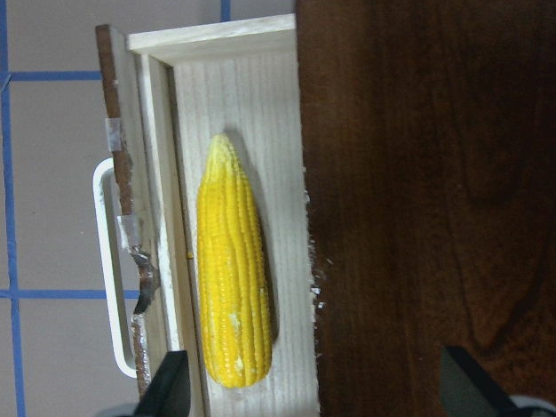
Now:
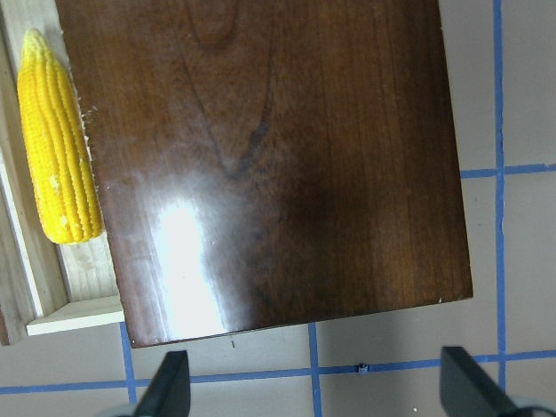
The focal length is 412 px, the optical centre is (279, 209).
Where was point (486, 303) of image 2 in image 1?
out of view
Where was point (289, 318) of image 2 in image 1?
out of view
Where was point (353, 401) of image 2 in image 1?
out of view
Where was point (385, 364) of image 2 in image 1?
out of view
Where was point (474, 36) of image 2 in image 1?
out of view
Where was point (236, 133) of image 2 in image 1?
[496, 304]
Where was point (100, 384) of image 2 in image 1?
out of view
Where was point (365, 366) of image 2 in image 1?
out of view
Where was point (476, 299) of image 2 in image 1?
out of view
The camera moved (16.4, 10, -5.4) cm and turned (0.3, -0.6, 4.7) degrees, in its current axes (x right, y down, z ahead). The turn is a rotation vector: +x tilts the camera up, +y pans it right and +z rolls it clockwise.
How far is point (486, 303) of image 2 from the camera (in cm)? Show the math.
Same point in image 1: out of view, so can't triangulate
Depth by eye ≈ 51.8 cm
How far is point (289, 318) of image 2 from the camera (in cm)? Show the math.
Same point in image 1: out of view, so can't triangulate
Depth by eye ≈ 30.7 cm
